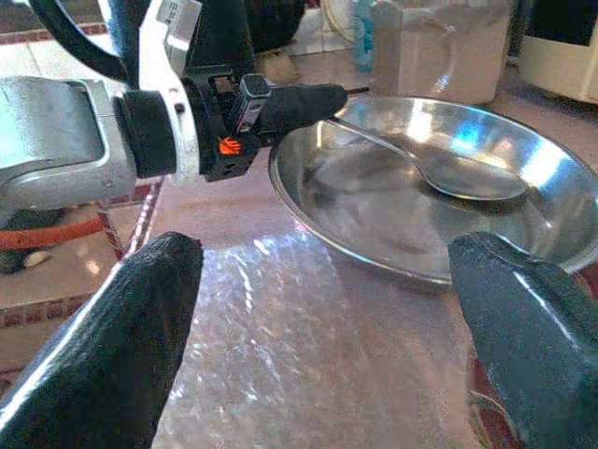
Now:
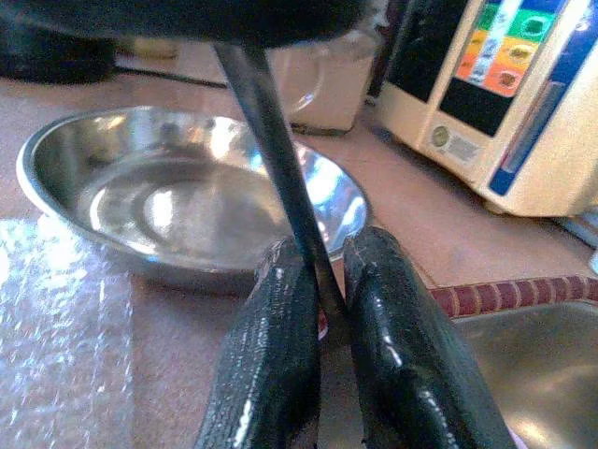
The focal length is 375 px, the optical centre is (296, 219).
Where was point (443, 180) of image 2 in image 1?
out of view
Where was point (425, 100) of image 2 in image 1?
[586, 42]
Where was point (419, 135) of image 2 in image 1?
[583, 84]
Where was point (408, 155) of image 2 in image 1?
[572, 110]
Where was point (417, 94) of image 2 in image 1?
[572, 39]
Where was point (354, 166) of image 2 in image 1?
hidden
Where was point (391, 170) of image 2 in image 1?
[553, 132]
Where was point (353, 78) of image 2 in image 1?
[489, 45]
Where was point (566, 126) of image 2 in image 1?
out of view
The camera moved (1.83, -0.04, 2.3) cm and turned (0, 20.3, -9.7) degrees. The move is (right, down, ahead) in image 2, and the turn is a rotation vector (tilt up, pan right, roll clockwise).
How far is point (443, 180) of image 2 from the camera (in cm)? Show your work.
Match in image 1: out of view, so can't triangulate
Depth by eye ≈ 38.2 cm
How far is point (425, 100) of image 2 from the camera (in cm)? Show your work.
Match in image 1: (586, 42)
Lens distortion: small
With the camera's turn undone = (586, 42) rotated by (0, -20.3, 9.7) degrees = (434, 106)
Shift in x = 434 - 425 = 9 px, too small to triangulate
Depth by eye ≈ 36.9 cm
